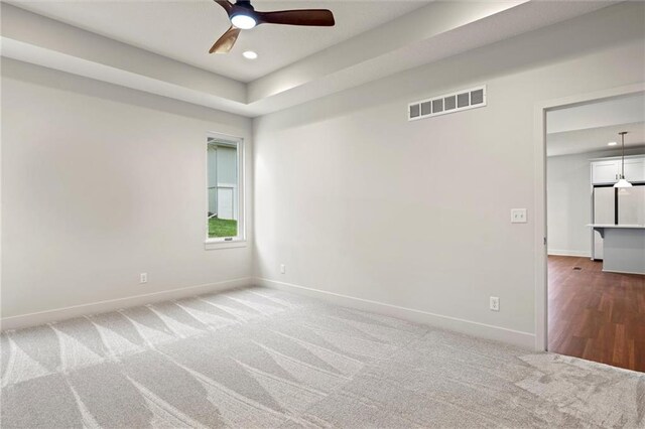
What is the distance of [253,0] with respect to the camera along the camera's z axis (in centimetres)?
293

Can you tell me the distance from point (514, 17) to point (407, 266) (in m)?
2.48

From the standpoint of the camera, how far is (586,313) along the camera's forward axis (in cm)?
396

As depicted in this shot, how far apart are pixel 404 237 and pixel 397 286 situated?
574 millimetres

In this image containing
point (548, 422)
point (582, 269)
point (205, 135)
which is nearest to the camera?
point (548, 422)

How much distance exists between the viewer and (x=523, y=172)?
9.70 ft

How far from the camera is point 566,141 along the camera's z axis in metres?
7.21

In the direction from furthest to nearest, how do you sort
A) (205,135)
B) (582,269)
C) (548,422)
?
1. (582,269)
2. (205,135)
3. (548,422)

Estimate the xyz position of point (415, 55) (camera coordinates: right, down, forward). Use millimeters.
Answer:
(941, -1601, 3350)

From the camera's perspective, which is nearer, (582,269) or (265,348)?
(265,348)

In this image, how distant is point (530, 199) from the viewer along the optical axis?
2.92 meters

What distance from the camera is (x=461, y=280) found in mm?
3336

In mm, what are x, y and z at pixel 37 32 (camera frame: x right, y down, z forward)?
(-2670, -1706, 3113)

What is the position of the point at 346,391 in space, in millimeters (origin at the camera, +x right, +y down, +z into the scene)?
(161, 1200, 2252)

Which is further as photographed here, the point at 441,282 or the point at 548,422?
the point at 441,282

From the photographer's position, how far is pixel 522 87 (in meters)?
2.97

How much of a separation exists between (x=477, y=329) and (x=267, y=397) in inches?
83.5

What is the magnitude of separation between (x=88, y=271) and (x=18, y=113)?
1.81 m

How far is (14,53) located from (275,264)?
3816mm

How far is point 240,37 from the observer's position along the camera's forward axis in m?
3.52

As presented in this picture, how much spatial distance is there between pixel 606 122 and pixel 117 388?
23.8ft

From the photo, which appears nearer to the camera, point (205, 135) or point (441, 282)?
point (441, 282)

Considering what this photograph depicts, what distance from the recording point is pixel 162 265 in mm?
4508
